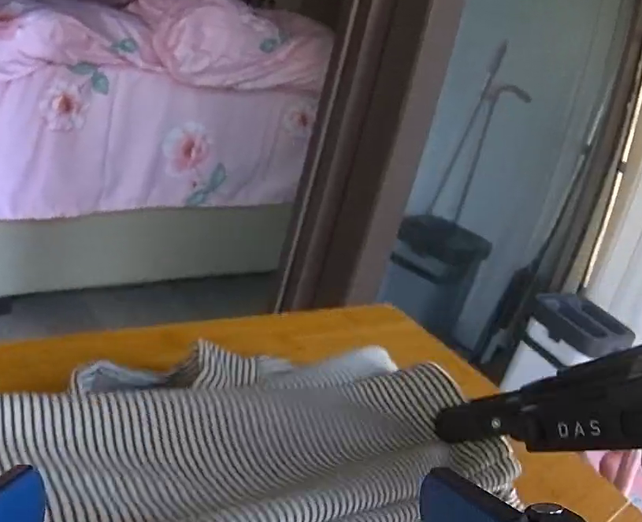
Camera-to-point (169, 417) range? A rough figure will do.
The depth is 23 cm.
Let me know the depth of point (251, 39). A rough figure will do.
About 118 cm from the camera.
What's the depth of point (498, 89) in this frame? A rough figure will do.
It's roughly 146 cm from the lens.
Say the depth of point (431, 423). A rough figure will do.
Approximately 28 cm.
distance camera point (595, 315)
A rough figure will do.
I'd estimate 113 cm.
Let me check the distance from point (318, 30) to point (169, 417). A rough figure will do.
It comes to 128 cm.
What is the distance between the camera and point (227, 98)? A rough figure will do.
Point (227, 98) sits about 125 cm away.
